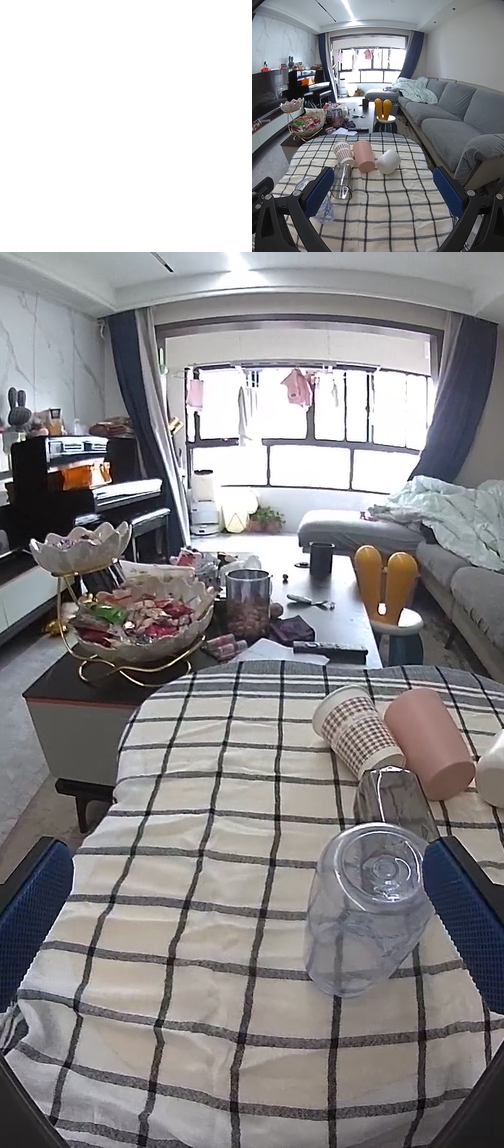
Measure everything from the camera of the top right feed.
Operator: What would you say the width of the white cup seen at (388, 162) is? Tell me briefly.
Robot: Just about 3.3in.
